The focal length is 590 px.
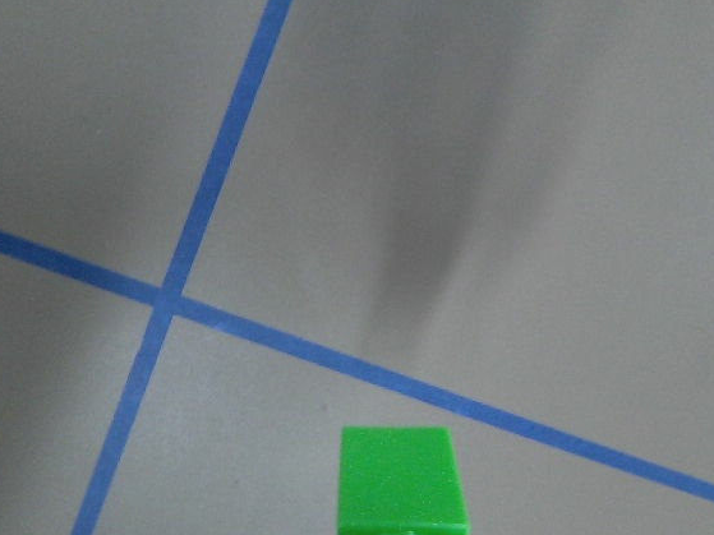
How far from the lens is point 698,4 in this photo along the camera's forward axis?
28.9 cm

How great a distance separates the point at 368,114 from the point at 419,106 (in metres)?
0.025

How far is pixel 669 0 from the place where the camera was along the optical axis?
0.287 m

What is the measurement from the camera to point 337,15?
0.268 m

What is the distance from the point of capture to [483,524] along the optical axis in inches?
12.83

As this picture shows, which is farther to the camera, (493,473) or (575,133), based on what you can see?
(493,473)

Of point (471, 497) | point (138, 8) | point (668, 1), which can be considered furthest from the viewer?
point (471, 497)

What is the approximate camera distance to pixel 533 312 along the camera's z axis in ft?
1.007

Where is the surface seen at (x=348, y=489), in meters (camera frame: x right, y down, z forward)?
(-0.002, 0.055, 0.146)

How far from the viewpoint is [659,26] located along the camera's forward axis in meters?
0.289

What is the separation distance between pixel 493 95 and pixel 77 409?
252mm

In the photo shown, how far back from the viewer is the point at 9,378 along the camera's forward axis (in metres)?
0.278

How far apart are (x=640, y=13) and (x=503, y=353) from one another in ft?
0.590

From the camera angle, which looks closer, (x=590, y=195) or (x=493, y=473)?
(x=590, y=195)

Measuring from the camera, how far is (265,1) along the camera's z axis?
0.862 feet

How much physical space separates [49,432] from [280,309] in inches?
4.99

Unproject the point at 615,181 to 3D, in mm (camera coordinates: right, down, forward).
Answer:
(131, -43, 301)

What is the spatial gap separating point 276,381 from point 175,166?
0.376ft

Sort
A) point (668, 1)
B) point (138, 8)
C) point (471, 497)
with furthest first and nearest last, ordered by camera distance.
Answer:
1. point (471, 497)
2. point (668, 1)
3. point (138, 8)

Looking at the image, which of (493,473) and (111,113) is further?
(493,473)

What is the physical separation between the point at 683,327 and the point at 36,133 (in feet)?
1.106

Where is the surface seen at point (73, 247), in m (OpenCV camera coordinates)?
(-0.131, -0.009, 0.271)

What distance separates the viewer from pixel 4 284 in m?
0.270
